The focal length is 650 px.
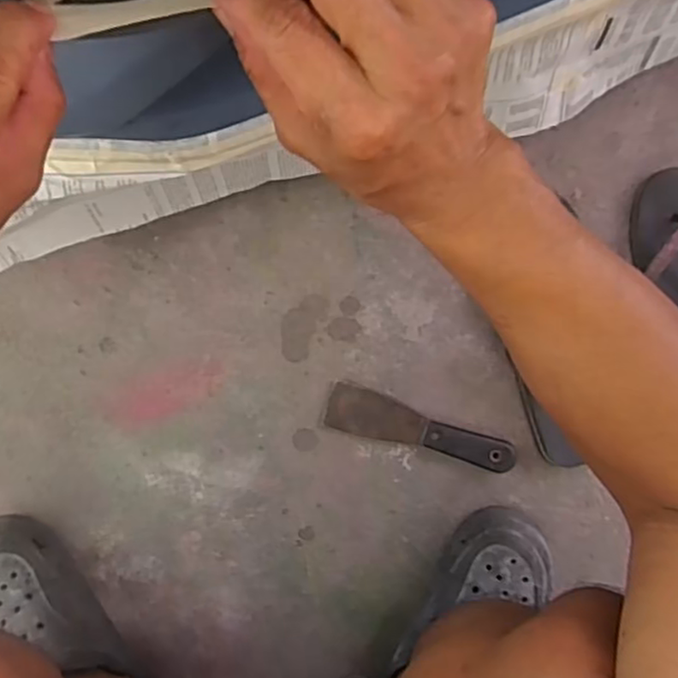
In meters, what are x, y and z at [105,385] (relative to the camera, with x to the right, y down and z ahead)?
(-0.238, 0.048, 0.659)

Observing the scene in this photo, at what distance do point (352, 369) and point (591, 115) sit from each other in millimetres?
357

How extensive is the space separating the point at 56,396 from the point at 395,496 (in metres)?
0.363

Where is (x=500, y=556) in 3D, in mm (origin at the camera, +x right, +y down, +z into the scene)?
(157, 212, 633)

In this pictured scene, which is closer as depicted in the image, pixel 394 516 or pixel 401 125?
pixel 401 125

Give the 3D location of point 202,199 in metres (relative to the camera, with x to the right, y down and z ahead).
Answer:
(-0.123, -0.126, 0.590)

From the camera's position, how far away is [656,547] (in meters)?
0.301

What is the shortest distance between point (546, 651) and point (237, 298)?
0.455m

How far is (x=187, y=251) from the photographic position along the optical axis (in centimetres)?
65.7

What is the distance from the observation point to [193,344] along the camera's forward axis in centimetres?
66.3

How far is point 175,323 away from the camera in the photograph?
2.169 feet

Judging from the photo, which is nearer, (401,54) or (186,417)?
(401,54)

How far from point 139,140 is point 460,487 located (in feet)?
1.516

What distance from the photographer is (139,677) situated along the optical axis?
2.200ft

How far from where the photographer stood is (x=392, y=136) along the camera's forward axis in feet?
0.810

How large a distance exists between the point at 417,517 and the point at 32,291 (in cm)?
45.7

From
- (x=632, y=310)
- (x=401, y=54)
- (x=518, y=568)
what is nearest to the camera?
(x=401, y=54)

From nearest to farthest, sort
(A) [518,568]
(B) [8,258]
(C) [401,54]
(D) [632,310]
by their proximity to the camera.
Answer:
(C) [401,54], (D) [632,310], (B) [8,258], (A) [518,568]

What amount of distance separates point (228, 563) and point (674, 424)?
50.1 cm

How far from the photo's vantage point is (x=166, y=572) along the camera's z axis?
26.43 inches

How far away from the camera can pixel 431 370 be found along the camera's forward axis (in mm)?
683

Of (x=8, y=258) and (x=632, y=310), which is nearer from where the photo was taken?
(x=632, y=310)

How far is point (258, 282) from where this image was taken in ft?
2.181
